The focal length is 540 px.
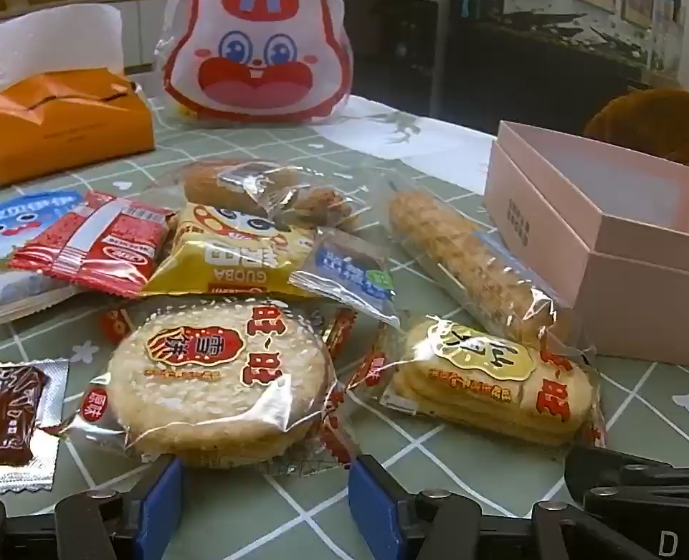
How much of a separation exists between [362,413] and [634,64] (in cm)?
207.7

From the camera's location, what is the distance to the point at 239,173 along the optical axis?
0.964 feet

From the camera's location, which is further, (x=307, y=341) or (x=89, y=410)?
(x=307, y=341)

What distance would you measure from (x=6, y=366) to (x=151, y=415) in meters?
0.093

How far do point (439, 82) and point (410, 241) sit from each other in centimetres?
233.8

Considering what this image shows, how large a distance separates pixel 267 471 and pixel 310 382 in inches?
1.31

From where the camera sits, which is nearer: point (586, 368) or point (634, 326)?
point (586, 368)

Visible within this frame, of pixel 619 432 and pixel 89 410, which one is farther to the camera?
pixel 619 432

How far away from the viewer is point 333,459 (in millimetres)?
173

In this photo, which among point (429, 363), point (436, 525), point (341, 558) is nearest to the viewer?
point (436, 525)

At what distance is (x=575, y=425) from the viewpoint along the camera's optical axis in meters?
0.179

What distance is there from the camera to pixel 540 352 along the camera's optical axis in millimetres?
203

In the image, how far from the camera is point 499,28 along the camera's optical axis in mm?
2089

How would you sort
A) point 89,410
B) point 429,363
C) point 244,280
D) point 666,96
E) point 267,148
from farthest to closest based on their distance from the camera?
point 666,96 → point 267,148 → point 244,280 → point 429,363 → point 89,410

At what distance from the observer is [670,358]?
9.56 inches

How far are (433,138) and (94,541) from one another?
0.553 metres

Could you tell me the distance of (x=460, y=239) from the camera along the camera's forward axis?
0.878ft

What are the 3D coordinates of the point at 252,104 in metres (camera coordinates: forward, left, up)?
(0.558, 0.095, 0.193)

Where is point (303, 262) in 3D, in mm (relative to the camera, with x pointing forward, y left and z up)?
(230, 17, 8)

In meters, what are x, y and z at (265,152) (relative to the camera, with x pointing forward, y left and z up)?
(0.487, 0.071, 0.120)

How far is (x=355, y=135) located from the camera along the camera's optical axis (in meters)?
0.549

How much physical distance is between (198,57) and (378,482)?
20.71 inches

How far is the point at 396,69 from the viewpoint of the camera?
2.439 metres
